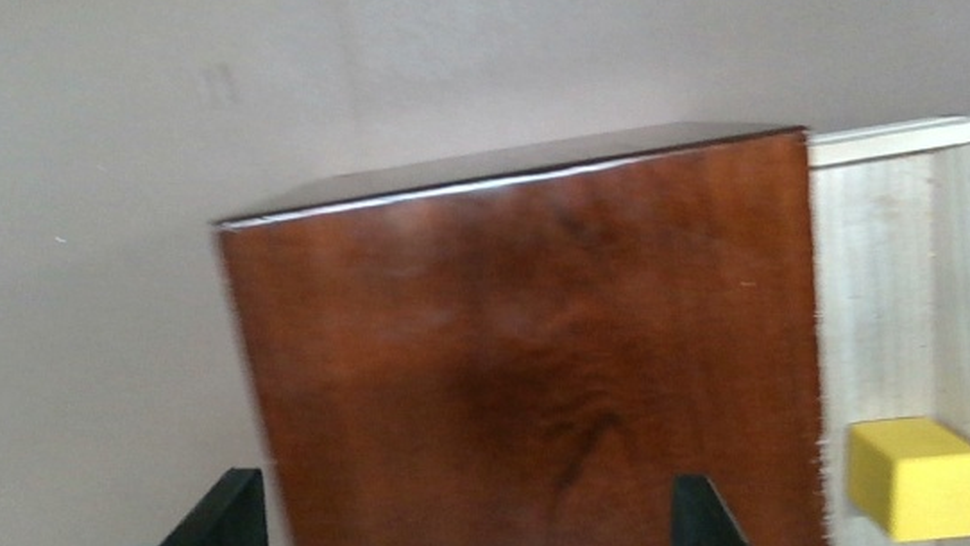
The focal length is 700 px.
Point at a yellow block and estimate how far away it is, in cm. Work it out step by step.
Pixel: (917, 478)
Opposite edges: (916, 418), (916, 541)
Size in the image = 541 - 418 = 123 px
True size ≈ 6.9 cm
Distance = focal length × true size / size in the image = 700 × 6.9 / 123 = 39.3 cm
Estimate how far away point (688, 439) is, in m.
0.319
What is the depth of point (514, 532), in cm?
32.9
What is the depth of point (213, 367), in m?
0.536
